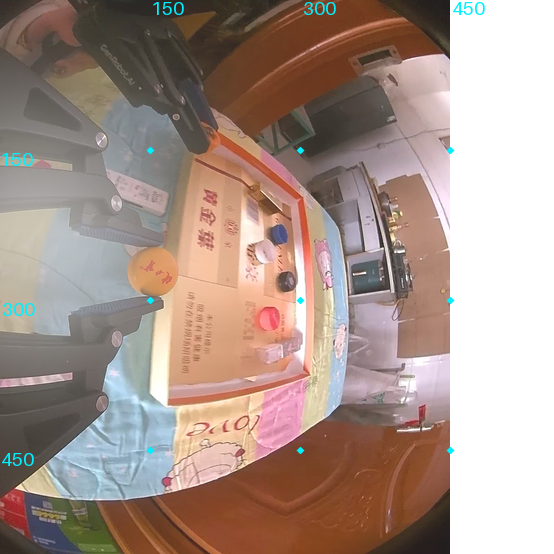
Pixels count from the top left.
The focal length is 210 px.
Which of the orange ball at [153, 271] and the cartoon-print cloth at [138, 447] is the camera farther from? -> The cartoon-print cloth.
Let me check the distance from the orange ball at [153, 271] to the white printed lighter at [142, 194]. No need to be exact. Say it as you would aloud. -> Ten centimetres.
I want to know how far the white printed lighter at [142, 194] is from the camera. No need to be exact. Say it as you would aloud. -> Eighteen centimetres.
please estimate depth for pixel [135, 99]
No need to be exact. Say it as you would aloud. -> Eight centimetres.
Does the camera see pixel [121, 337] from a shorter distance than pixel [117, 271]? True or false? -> True.
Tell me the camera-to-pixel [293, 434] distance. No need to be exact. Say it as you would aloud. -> Twenty-eight centimetres.
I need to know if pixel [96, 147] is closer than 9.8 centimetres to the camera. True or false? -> True.
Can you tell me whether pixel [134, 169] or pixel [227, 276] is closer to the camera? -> Pixel [134, 169].
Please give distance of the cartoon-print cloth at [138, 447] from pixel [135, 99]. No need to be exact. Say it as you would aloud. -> Twenty-six centimetres.
